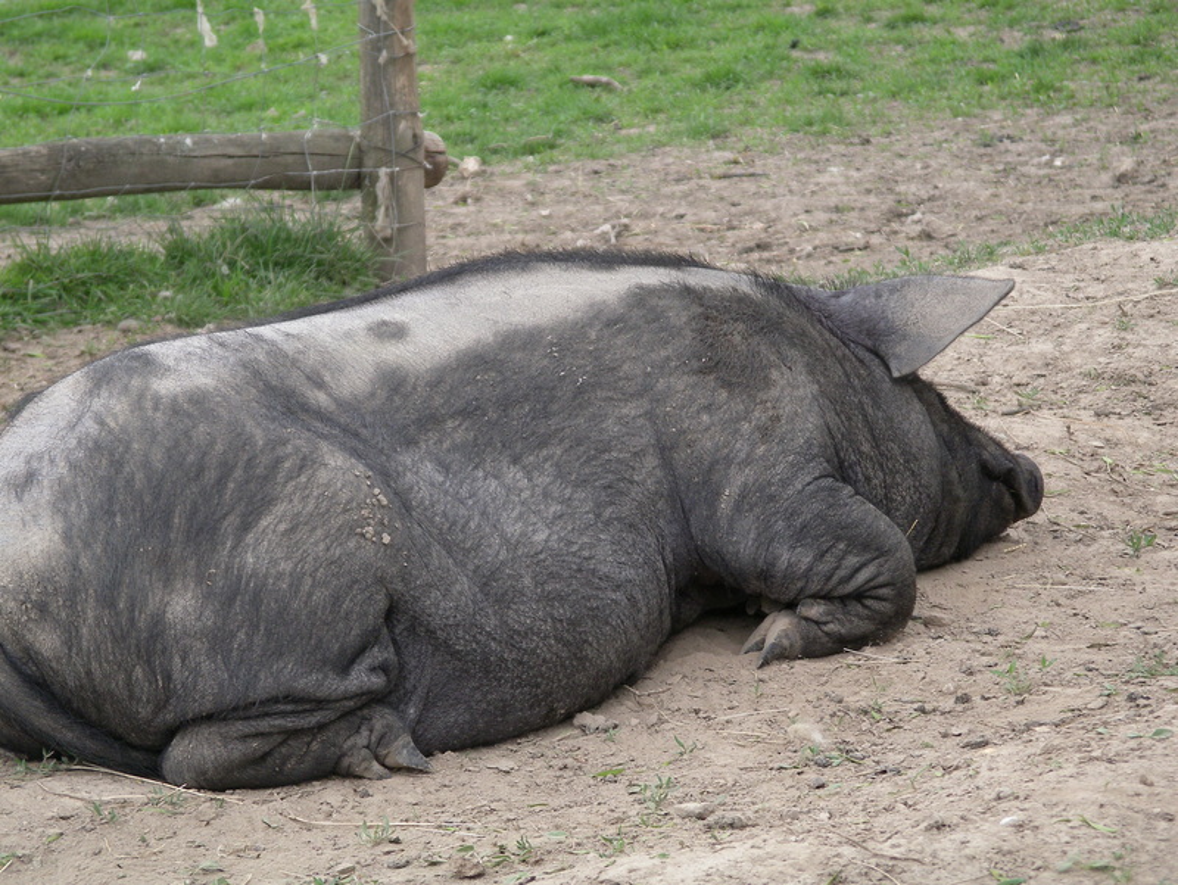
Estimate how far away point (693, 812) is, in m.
6.141
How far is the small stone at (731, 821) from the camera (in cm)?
594.1
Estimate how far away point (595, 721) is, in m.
7.551
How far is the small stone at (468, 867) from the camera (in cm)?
573.4
